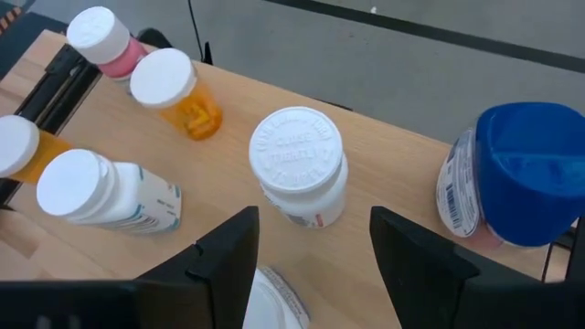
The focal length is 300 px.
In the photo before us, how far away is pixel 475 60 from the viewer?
127.3cm

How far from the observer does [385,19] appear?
141.2 cm

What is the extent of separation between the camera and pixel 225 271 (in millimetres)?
66

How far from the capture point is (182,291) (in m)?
0.047

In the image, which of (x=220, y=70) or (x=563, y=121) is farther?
(x=220, y=70)

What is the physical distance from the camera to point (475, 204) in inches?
5.73

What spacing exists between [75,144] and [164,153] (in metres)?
0.096

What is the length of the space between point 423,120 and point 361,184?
1.135m

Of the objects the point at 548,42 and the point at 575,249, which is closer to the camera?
the point at 575,249

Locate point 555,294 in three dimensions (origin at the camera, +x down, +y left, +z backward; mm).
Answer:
(18, -37, -41)

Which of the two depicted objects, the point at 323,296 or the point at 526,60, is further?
the point at 526,60

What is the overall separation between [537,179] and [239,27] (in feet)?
5.380

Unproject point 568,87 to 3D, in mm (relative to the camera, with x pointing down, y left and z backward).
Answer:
(-318, -1125, -1190)

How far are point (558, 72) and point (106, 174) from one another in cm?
164.8

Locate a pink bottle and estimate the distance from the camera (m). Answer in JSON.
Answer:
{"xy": [110, 43], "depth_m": 0.216}

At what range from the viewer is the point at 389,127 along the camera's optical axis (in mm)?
236

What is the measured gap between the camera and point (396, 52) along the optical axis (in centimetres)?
134.3

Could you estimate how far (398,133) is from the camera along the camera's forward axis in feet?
0.763
